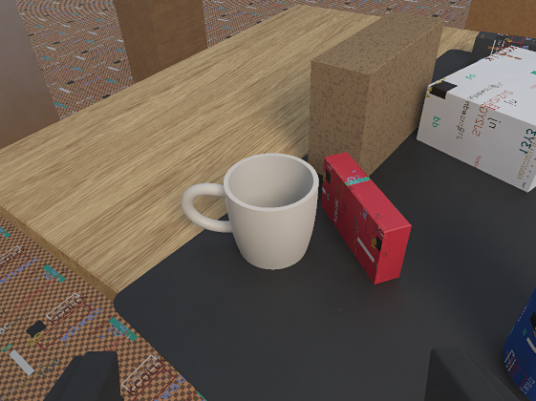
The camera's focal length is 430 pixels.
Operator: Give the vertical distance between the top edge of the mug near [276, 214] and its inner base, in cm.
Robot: 6 cm
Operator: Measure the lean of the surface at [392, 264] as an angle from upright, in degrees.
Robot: 0°
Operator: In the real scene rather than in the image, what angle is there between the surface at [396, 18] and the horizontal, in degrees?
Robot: 0°
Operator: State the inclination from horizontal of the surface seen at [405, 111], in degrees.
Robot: 90°
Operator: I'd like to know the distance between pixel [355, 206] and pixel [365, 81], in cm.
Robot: 10 cm
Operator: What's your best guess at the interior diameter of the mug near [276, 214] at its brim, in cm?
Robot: 6 cm
